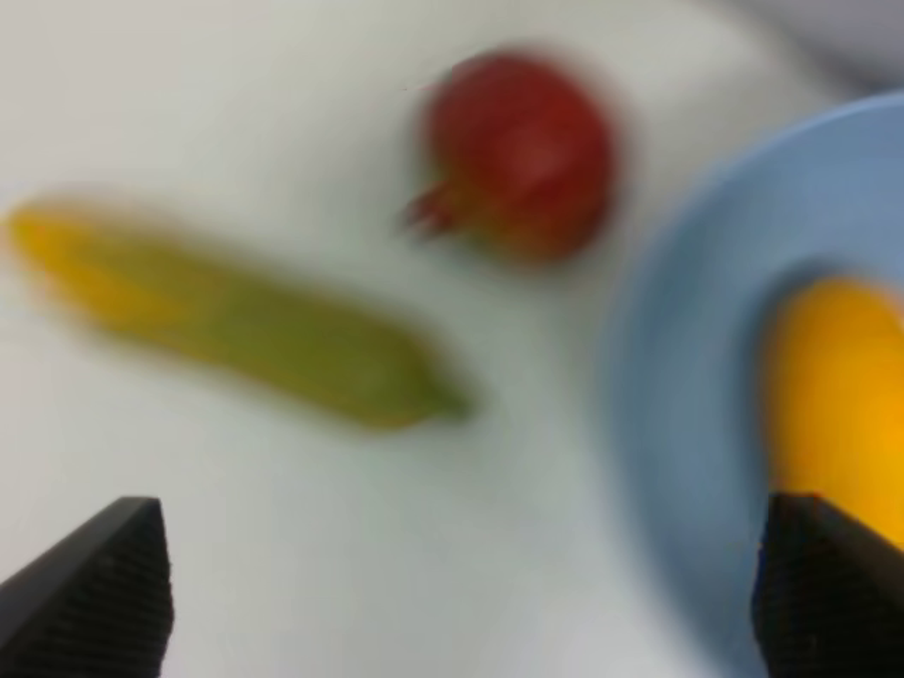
Query: Is the bowl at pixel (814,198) rightward of where the gripper currently is? Write 1 for yes and 0 for no.
Result: 1
Query: I want to know the distance between the gripper fingertips and the long yellow-green corn cob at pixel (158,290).
Result: 21 cm
Query: Give the along-axis distance from the fingertip plane to the bowl.
Result: 15 cm
